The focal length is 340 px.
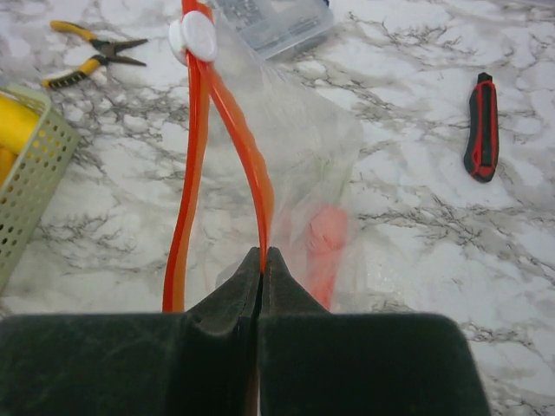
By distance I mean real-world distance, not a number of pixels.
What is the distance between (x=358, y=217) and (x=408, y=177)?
8.9cm

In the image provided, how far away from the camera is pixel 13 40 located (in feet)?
1.69

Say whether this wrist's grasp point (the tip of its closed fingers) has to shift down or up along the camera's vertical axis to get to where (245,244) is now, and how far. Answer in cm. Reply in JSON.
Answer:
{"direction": "down", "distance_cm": 2.5}

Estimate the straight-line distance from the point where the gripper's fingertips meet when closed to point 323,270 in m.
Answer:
0.28

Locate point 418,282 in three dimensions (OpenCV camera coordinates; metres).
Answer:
(0.173, 0.091, 0.424)

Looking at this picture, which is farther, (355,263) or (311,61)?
(311,61)

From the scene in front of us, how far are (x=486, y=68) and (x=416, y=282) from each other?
0.33 m

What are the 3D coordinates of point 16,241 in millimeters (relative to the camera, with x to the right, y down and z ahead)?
(-330, 39, 421)

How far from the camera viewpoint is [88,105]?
48.8cm

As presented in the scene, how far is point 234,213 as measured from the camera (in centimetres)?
44.8

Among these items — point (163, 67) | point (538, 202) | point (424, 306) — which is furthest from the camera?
point (163, 67)

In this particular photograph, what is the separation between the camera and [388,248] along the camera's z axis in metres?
0.43

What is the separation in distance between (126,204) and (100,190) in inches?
1.68

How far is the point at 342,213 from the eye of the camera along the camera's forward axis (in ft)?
1.45

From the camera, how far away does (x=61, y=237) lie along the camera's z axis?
443mm

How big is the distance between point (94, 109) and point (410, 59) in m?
0.47

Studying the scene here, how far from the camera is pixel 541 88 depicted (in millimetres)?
485

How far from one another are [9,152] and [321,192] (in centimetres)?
39.8

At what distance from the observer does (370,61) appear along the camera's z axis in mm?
499

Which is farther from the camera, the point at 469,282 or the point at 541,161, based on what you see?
the point at 541,161

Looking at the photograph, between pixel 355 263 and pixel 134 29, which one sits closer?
pixel 355 263

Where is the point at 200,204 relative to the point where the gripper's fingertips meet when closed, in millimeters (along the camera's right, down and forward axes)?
(-99, -27, 302)

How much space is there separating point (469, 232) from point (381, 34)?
0.32 m

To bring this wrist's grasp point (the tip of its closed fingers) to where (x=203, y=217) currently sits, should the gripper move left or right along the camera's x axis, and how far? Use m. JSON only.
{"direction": "left", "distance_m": 0.094}

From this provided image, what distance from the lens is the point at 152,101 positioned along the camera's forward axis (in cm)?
48.8

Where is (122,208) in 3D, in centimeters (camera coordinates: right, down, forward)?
(-20.9, -0.2, 45.1)

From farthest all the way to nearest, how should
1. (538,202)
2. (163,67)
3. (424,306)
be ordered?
(163,67) > (538,202) > (424,306)
